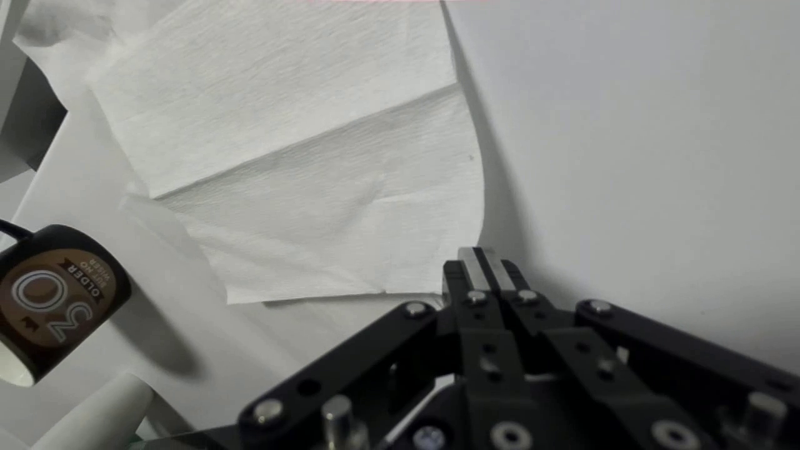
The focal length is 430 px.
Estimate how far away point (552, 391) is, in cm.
9.1
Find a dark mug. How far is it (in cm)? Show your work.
Location: (60, 300)
Endpoints: (66, 225), (66, 357)
Size in the image = 357 - 225 = 132 px
Physical size ≈ 10.0 cm
Depth = focal length · physical size / size in the image = 430 · 10.0 / 132 = 32.6 cm
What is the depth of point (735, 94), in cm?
14.4
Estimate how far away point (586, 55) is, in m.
0.152
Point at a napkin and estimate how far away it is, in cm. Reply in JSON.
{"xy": [349, 205], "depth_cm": 22.5}
